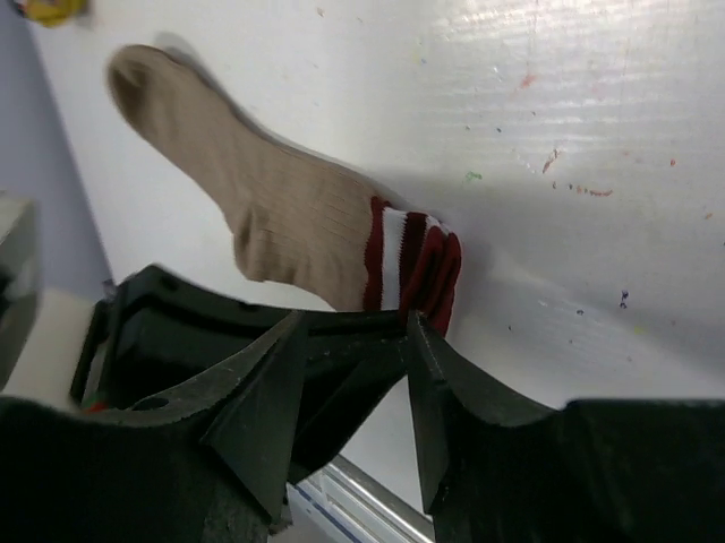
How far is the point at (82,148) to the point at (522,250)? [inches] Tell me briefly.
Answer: ~21.9 in
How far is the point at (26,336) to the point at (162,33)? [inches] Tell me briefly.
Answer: ~9.8 in
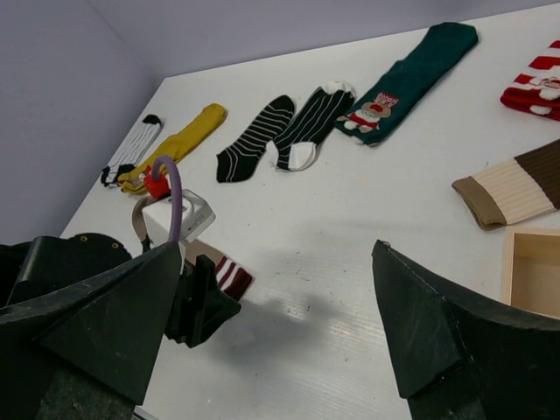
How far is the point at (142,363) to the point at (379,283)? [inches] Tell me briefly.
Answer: ~3.5 in
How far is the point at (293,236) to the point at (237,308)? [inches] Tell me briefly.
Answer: ~4.9 in
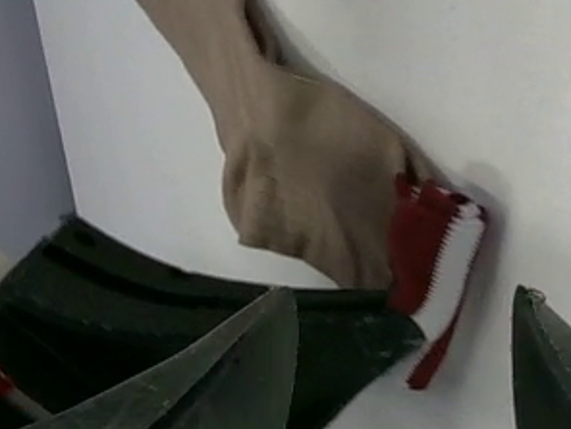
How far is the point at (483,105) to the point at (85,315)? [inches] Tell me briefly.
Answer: ~5.1 in
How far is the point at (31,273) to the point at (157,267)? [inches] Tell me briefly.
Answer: ~1.6 in
